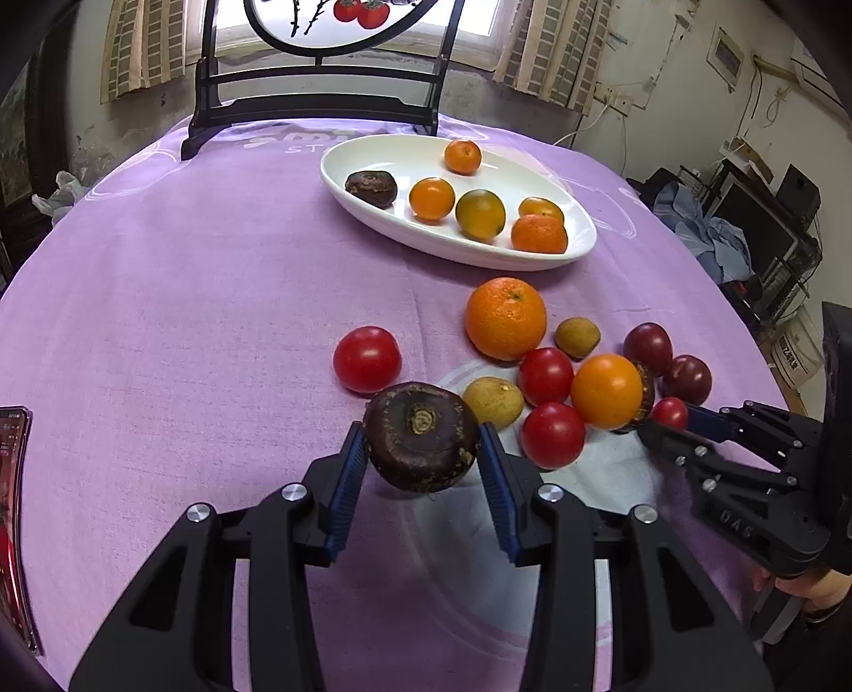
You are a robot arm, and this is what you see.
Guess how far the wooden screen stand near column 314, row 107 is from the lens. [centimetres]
Roughly 35.4 centimetres.
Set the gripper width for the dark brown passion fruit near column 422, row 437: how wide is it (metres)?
Roughly 0.041 metres.
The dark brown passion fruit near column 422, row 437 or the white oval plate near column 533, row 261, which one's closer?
The dark brown passion fruit.
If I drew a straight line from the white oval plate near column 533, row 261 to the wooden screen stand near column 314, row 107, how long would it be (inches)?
Roughly 15.7 inches.
